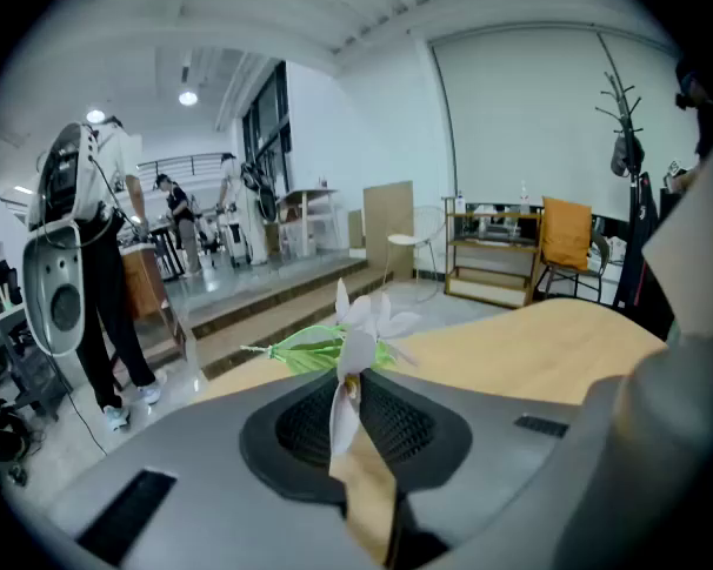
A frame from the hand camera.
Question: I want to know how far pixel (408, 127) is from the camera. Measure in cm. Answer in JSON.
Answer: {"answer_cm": 133}

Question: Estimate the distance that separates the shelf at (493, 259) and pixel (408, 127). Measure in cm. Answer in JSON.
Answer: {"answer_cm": 146}

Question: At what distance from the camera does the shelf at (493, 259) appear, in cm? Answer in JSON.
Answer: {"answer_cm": 133}

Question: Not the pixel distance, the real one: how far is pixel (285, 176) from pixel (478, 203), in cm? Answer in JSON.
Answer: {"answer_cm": 362}

